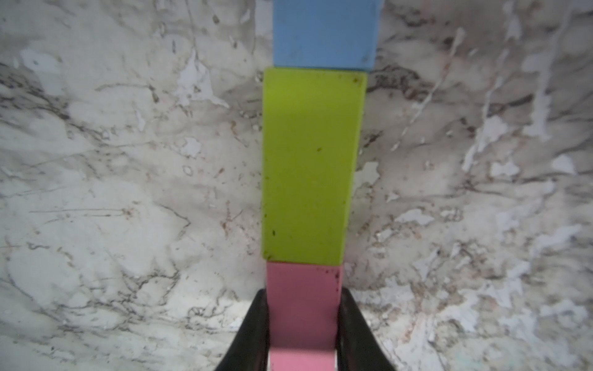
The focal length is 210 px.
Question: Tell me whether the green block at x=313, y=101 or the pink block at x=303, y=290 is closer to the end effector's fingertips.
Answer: the pink block

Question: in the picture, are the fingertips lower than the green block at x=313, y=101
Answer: yes

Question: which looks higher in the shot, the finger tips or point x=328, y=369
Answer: the finger tips

